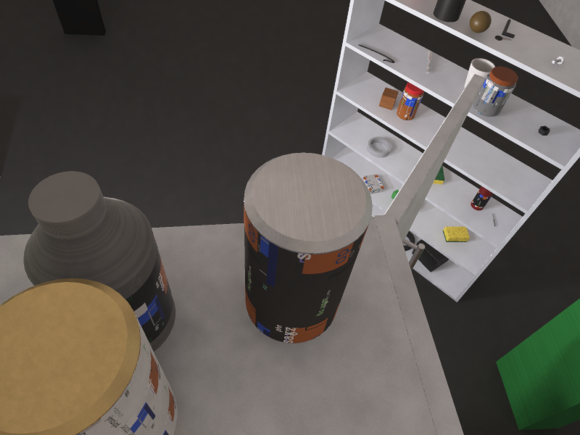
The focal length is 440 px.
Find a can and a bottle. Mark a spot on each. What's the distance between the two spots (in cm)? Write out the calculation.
Can: at (301, 242), depth ≈ 20.6 cm
Bottle: at (98, 248), depth ≈ 20.9 cm
Gap in the image plane ≈ 9.6 cm
Depth gap = 20.9 - 20.6 = 0.3 cm
Total distance = sqrt(gap in the image plane^2 + depth gap^2) = sqrt(9.6^2 + 0.3^2) = 9.6 cm
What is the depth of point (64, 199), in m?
0.198
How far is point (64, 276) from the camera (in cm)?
20.8
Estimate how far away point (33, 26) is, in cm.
280.8
